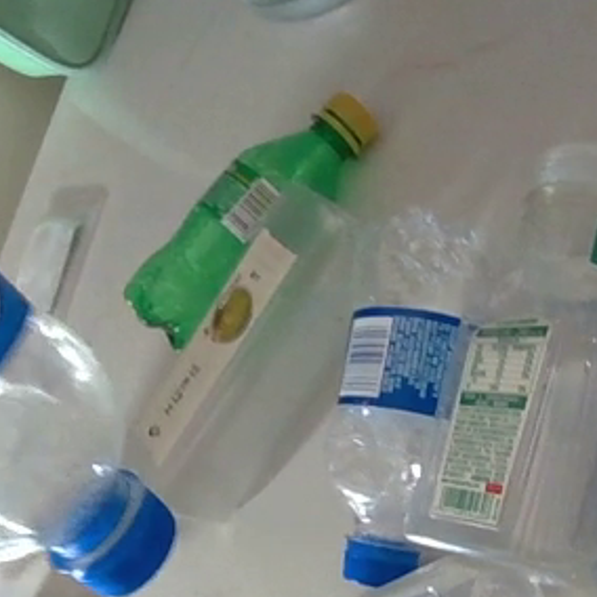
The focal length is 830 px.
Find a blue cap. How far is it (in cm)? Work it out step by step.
Location: (116, 543)
Opposite edges: (81, 579), (158, 501)
Size in pixels = sqrt((158 - 81)**2 + (579 - 501)**2) = 110 px
Actual size ~ 2.7 cm
Depth = focal length * actual size / size in pixels = 830 * 2.7 / 110 = 20.4 cm
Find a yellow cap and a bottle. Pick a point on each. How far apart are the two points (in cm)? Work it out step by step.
Yellow cap: at (345, 114), depth ~ 43.2 cm
Bottle: at (177, 282), depth ~ 43.2 cm
Difference across the image ~ 12.5 cm
Depth difference = 43.2 - 43.2 = 0.0 cm
Total distance = sqrt(difference across the image**2 + depth difference**2) = sqrt(12.5**2 + 0.0**2) = 12.5 cm
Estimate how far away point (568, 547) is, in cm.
27.1
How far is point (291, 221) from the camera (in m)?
0.393
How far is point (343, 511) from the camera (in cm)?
39.3
